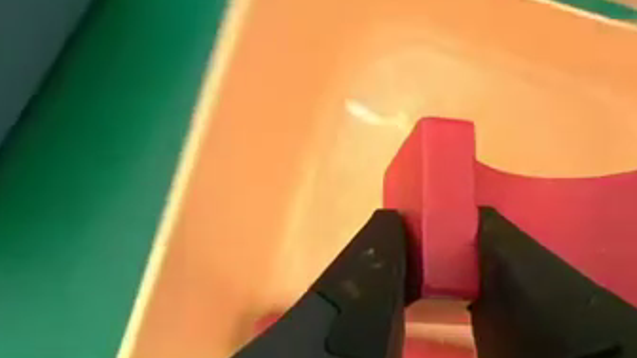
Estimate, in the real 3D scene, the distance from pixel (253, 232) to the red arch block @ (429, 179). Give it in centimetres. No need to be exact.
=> ~12 cm
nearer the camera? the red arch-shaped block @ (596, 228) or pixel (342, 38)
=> the red arch-shaped block @ (596, 228)
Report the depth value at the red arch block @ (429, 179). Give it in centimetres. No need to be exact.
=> ~9 cm
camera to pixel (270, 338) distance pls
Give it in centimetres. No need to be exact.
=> ~6 cm
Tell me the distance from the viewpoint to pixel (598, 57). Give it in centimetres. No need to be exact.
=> ~17 cm
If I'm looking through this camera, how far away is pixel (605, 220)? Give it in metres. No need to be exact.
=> ~0.11 m
